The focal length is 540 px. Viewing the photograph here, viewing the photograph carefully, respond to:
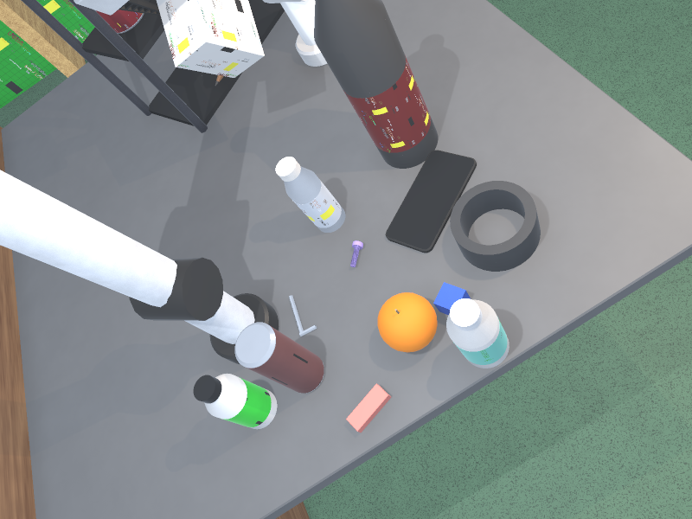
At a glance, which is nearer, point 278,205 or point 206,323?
point 206,323

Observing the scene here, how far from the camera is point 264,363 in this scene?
59.1 centimetres

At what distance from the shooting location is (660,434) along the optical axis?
1.298 meters

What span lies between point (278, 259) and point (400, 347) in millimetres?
269

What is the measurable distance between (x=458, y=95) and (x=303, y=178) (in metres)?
0.285

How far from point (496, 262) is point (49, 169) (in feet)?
3.290

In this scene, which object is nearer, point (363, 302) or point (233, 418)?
point (233, 418)

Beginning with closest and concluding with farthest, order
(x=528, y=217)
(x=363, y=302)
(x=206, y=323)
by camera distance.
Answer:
1. (x=528, y=217)
2. (x=206, y=323)
3. (x=363, y=302)

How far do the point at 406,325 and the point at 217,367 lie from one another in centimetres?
30.8

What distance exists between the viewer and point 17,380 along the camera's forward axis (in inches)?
35.90

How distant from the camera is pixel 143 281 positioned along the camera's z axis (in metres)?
0.565

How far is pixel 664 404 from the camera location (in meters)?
1.320

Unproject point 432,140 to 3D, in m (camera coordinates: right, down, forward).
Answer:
(0.124, -0.170, 0.772)

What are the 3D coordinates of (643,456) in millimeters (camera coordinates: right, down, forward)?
(712, 470, 1292)

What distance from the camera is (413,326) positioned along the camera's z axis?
2.016ft

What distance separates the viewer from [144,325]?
86.6cm

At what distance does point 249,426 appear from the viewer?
2.263 ft

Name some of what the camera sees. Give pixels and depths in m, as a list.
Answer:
- bolt [355,253]: 0.750 m
- block [368,408]: 0.644 m
- bottle [477,333]: 0.547 m
- cube [449,297]: 0.645 m
